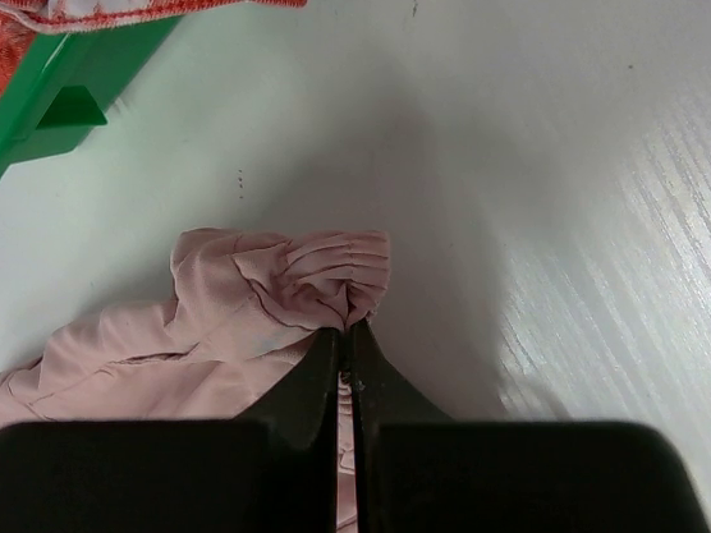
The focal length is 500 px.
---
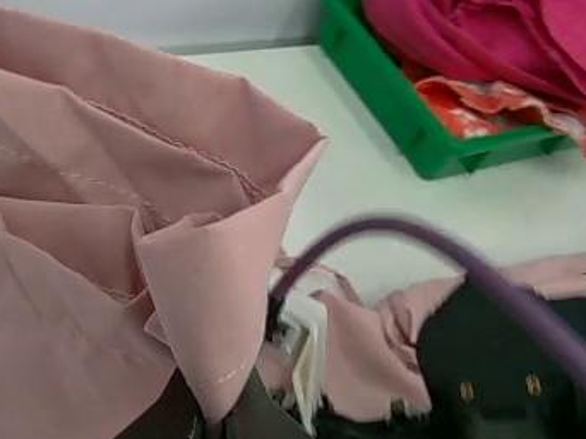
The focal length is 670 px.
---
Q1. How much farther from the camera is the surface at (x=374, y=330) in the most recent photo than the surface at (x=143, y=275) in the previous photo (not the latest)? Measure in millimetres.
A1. 199 millimetres

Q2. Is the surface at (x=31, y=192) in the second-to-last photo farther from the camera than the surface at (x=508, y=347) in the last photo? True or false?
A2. true

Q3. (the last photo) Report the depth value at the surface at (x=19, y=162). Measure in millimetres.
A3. 144 millimetres

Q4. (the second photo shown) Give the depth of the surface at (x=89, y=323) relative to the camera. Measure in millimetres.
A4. 139 millimetres

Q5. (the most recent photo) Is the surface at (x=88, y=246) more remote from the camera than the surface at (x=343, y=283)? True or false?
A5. false

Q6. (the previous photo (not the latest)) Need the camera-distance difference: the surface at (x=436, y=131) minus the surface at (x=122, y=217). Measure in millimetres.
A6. -89 millimetres

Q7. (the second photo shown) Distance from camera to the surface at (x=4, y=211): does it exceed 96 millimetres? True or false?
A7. true

